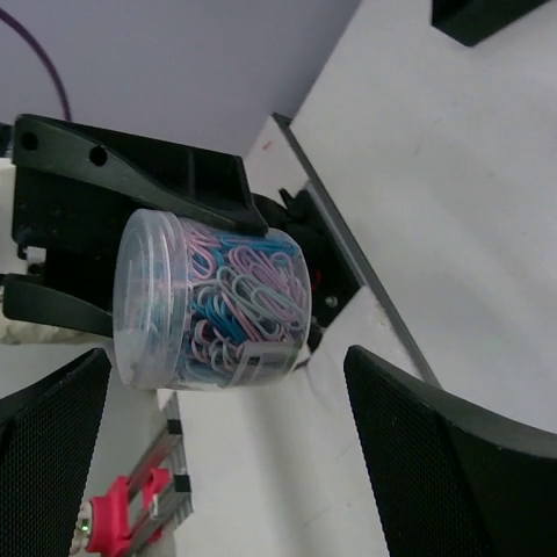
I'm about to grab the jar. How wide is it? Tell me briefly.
The jar has a width of 0.049 m.
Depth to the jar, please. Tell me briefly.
In camera coordinates, the jar has a depth of 0.131 m.
